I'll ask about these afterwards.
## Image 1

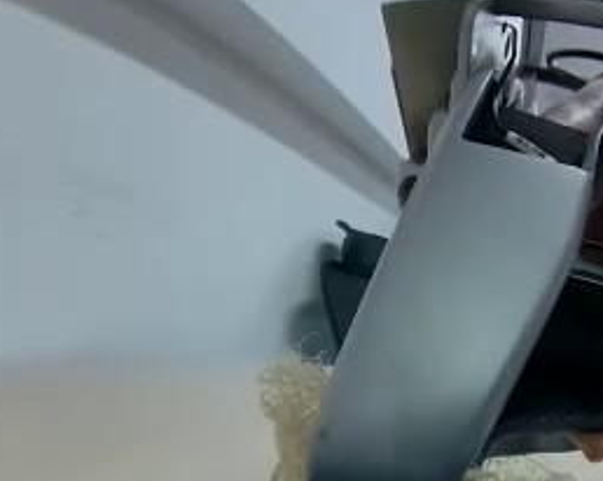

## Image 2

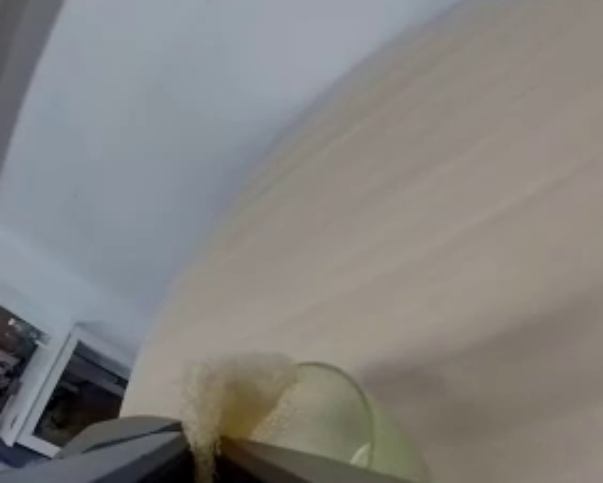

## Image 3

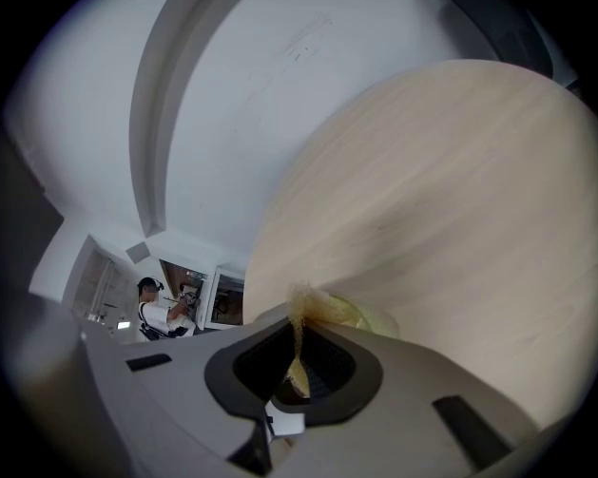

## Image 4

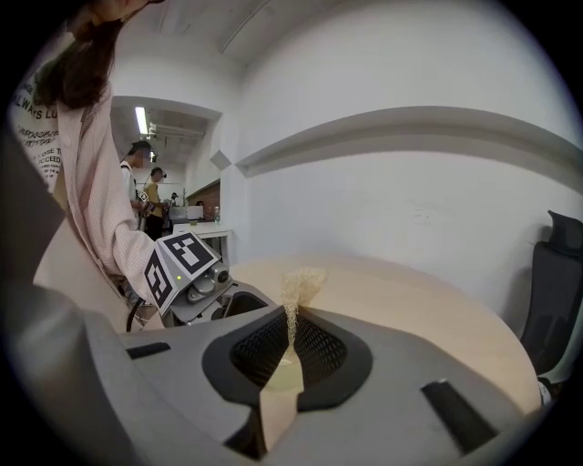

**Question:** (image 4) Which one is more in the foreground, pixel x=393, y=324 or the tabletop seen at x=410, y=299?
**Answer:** pixel x=393, y=324

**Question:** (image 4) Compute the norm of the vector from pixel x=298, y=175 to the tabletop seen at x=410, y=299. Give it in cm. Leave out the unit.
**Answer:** 89.0

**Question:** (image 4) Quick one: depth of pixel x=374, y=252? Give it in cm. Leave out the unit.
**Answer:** 62.6

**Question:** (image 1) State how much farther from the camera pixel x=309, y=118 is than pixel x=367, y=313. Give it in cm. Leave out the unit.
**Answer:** 103.4

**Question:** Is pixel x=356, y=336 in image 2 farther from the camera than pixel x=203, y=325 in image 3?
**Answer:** no

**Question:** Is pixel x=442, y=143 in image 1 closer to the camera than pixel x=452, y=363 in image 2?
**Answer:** yes

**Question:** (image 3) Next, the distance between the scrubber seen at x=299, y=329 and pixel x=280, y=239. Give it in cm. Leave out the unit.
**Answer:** 31.4

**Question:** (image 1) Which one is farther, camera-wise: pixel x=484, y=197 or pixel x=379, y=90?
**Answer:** pixel x=379, y=90

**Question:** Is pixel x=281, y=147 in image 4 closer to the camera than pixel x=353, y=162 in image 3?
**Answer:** no

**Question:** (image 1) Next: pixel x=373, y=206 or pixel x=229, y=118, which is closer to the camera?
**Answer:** pixel x=229, y=118

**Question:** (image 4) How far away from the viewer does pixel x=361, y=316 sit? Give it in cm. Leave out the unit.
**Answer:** 27.3

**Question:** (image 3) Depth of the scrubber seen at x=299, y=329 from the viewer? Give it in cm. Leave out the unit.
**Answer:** 9.7

